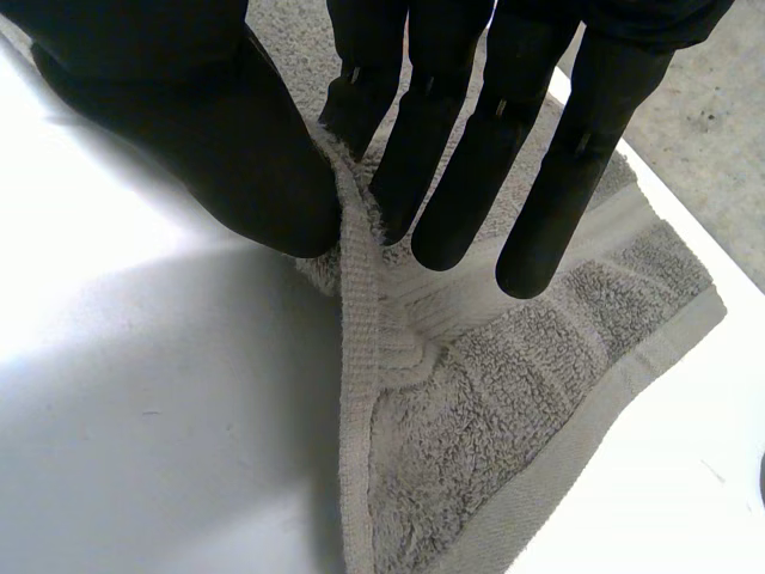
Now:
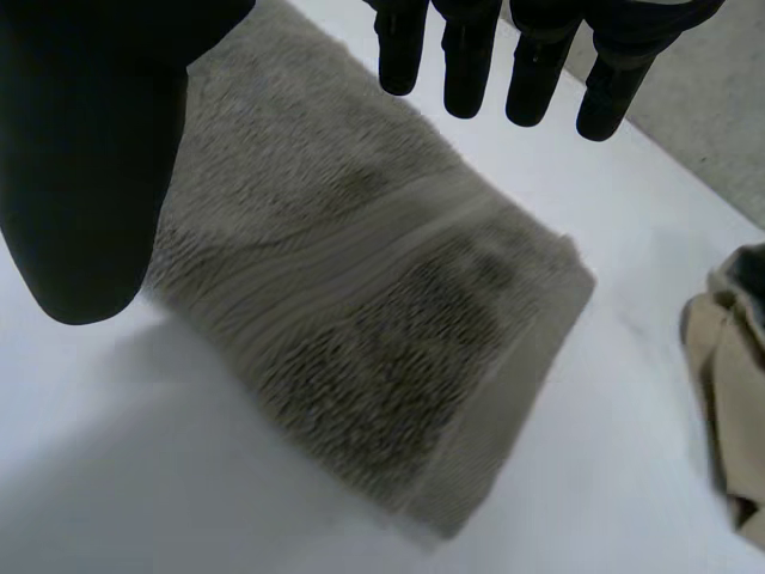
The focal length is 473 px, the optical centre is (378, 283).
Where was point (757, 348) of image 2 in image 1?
out of view
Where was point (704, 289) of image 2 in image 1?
out of view
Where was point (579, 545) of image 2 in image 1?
out of view
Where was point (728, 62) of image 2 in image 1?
out of view
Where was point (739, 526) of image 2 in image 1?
out of view
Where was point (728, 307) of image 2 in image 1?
out of view
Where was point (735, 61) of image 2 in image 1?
out of view
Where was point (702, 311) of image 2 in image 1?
out of view
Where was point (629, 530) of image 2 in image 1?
out of view
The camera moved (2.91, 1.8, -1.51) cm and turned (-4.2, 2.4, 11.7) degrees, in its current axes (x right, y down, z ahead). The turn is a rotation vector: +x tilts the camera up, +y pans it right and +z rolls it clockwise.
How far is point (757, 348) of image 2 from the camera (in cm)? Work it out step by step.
Match in image 1: out of view, so can't triangulate
Estimated depth ≈ 24.3 cm
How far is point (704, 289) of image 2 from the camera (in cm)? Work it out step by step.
Match in image 1: out of view, so can't triangulate
Estimated depth ≈ 33.6 cm
